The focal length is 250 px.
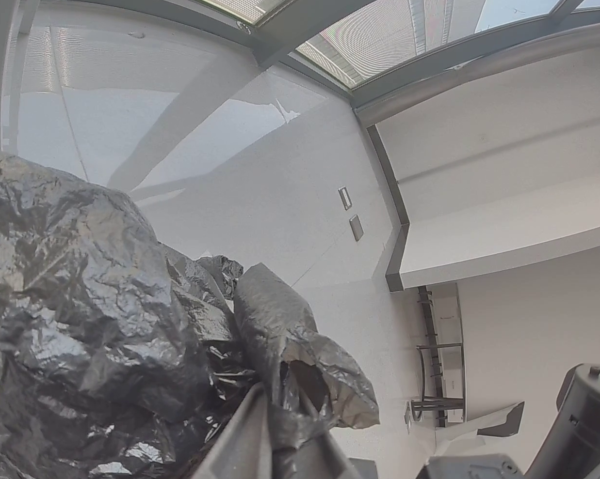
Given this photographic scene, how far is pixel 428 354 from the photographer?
233.8cm

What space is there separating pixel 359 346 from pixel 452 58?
7.246 ft

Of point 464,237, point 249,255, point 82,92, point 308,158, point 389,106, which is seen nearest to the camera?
point 82,92

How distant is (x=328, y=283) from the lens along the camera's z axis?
2.975ft

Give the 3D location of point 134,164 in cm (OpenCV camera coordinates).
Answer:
(-30.8, -14.7, 40.4)

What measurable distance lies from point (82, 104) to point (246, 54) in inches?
29.51

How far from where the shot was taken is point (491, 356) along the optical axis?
7.367 feet

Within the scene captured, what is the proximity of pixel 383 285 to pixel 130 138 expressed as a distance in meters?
1.455

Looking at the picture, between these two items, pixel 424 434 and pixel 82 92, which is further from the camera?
pixel 424 434

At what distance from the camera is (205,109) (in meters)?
0.600

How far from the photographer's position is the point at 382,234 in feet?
5.755

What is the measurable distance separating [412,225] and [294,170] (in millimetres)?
1814

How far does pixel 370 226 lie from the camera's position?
1.519m

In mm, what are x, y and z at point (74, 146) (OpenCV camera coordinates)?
(-372, -165, 309)

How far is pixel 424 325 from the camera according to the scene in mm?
2422

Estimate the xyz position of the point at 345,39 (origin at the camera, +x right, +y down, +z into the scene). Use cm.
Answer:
(28.9, -115.5, 123.9)

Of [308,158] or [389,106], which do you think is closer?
[308,158]

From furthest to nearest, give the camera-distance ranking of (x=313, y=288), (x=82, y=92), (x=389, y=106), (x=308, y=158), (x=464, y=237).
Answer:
(x=389, y=106)
(x=464, y=237)
(x=308, y=158)
(x=313, y=288)
(x=82, y=92)

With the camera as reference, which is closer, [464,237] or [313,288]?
[313,288]

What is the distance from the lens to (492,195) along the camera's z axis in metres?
2.012

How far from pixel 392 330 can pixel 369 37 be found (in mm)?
1785

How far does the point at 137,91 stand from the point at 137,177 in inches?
8.52

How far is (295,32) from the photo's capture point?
0.797m
